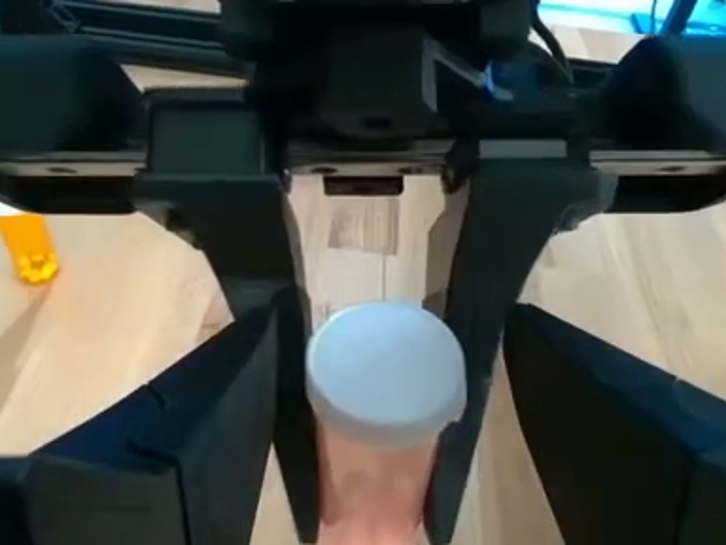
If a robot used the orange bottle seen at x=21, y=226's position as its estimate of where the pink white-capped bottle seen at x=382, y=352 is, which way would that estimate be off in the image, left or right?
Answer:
Left
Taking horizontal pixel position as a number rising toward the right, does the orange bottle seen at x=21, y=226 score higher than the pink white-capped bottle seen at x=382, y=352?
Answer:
No
